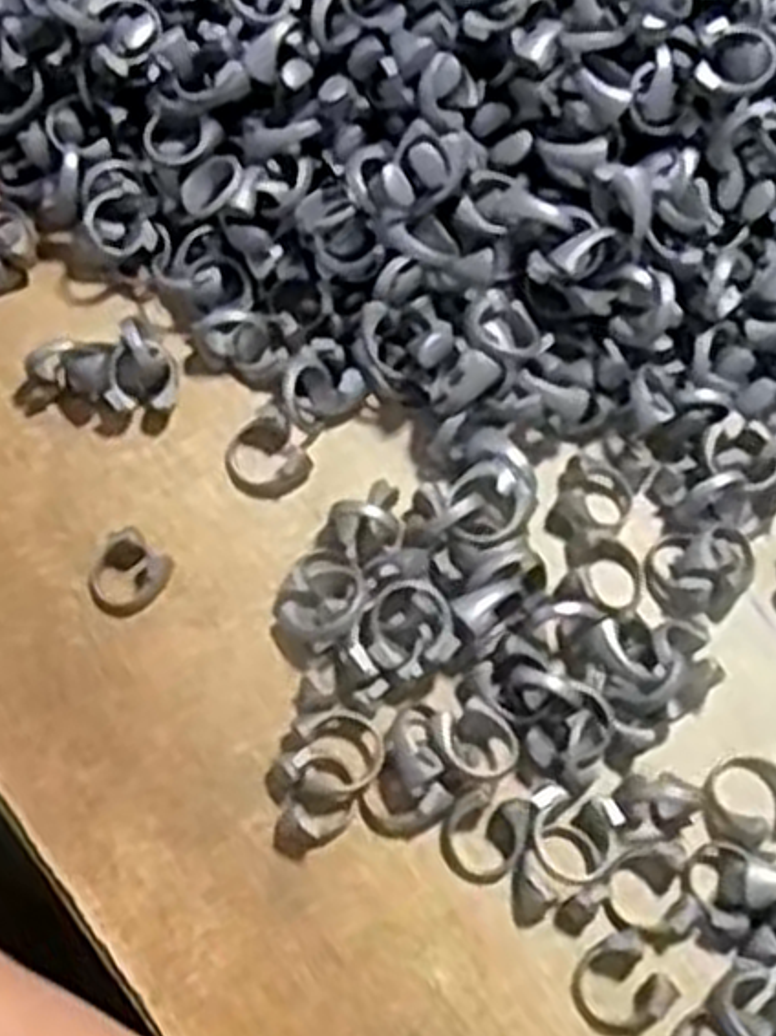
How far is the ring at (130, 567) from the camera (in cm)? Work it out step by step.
Edge pixels: (152, 545), (99, 611)
Real span ≈ 2.5 cm
Span in pixels = √((152 - 99)² + (611 - 545)²) = 85 px
Focal length ≈ 1350 px
Distance = focal length · real span / span in pixels = 1350 · 2.5 / 85 = 39.7 cm
